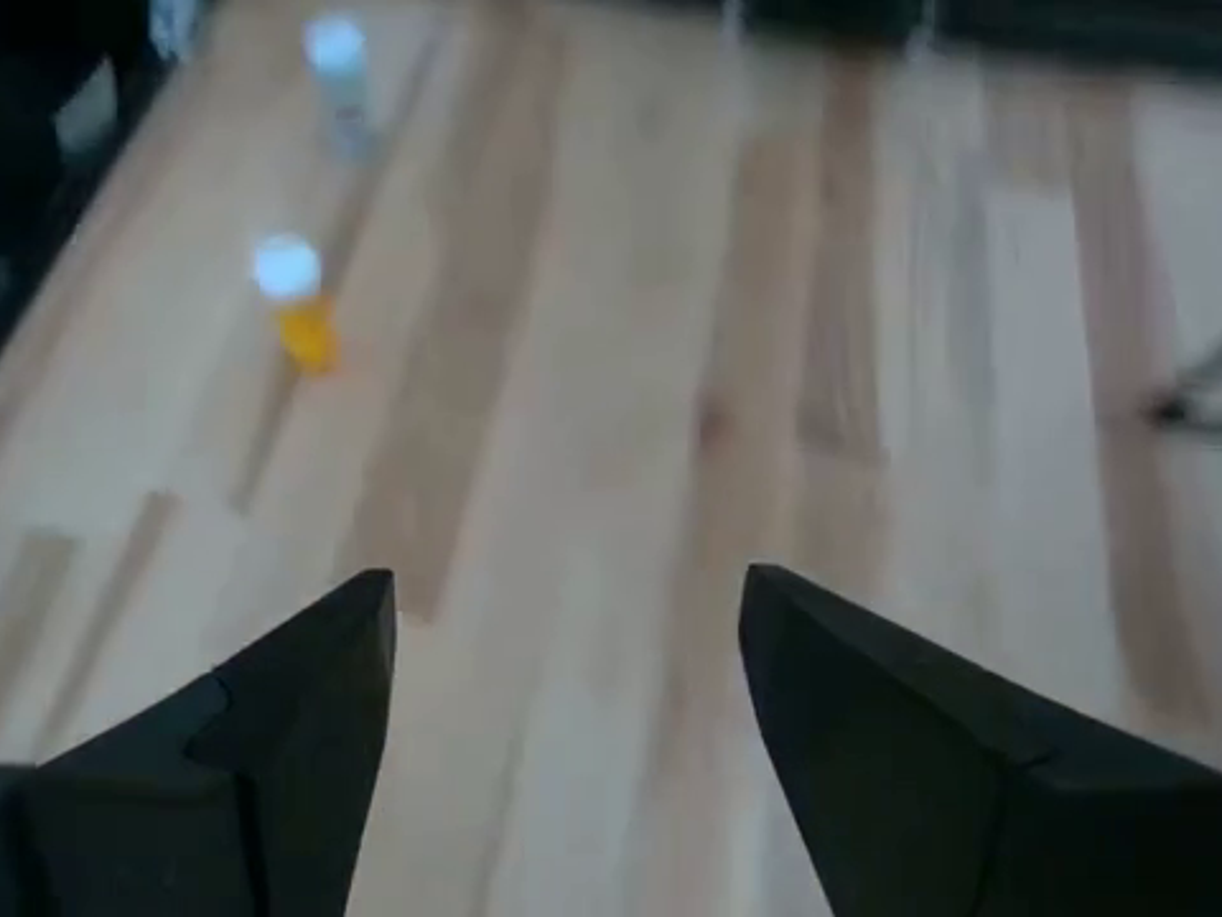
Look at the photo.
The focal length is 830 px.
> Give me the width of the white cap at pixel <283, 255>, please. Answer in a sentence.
That'd be about 2.7 cm.
